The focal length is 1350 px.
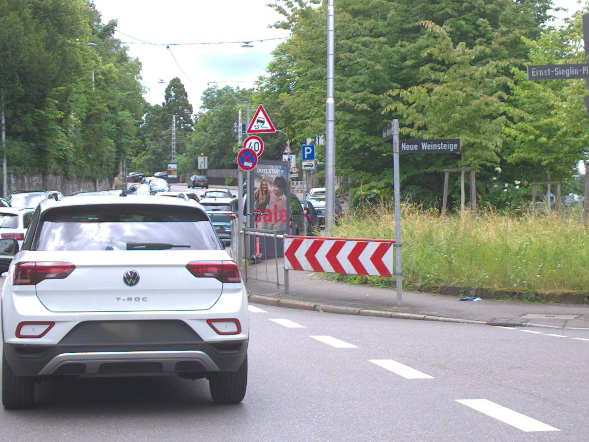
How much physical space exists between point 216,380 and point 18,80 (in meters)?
54.7

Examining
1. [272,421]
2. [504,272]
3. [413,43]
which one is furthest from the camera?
[413,43]

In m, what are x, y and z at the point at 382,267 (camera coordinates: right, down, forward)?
(1.32, 0.69, 20.25)

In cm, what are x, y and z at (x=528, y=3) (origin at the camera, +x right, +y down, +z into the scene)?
(653, -602, 3756)

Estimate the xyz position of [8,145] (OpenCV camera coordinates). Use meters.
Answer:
(-12.86, -3.39, 60.66)

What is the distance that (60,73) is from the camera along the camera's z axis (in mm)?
66553

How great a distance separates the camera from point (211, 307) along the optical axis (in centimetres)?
891

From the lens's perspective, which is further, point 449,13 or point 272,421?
point 449,13

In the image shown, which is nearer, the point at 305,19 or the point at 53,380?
the point at 53,380

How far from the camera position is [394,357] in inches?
524

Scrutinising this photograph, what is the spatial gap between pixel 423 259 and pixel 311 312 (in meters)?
3.38

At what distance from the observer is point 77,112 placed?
242 ft

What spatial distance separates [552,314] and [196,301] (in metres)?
11.6

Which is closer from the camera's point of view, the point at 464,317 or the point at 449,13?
the point at 464,317

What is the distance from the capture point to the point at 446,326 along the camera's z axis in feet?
59.4

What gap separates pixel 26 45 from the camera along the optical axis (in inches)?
2328

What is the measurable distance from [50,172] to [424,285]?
49985 millimetres

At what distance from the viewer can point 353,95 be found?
37.4 meters

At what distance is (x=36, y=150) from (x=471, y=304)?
4784 cm

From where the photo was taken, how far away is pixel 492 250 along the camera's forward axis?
22235mm

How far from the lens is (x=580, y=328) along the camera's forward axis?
59.9 ft

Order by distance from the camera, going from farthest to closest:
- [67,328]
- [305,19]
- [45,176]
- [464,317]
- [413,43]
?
1. [45,176]
2. [305,19]
3. [413,43]
4. [464,317]
5. [67,328]

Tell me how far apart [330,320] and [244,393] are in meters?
9.06
